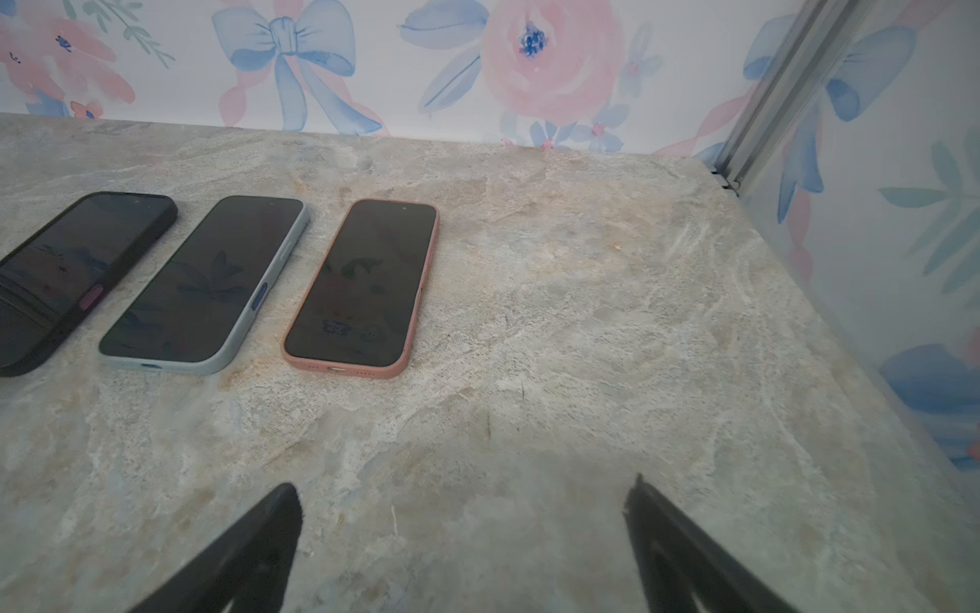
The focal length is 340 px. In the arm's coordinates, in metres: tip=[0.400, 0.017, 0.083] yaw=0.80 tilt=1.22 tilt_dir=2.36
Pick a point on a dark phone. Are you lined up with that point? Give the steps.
Dark phone: pixel (59, 273)
Where the gripper would land if lowered straight down: (453, 556)
Error right in the picture ≈ -0.260 m
Error up in the picture ≈ 0.145 m
Picture right, in the arm's axes = (cos(yaw), sin(yaw)) = (cos(0.80), sin(0.80)) = (0.697, 0.717)
Picture up, in the arm's axes = (-sin(yaw), cos(yaw)) = (-0.717, 0.697)
Move = error right · picture right + error up · picture up = -0.260 · (0.697, 0.717) + 0.145 · (-0.717, 0.697) = (-0.285, -0.085) m
Goal = tip + move = (0.400, 0.017) + (-0.285, -0.085) = (0.115, -0.068) m
Distance to move = √((-0.285)² + (-0.085)²) = 0.297 m
Lined up (within 0.02 m)? 0.297 ≥ 0.02, so no
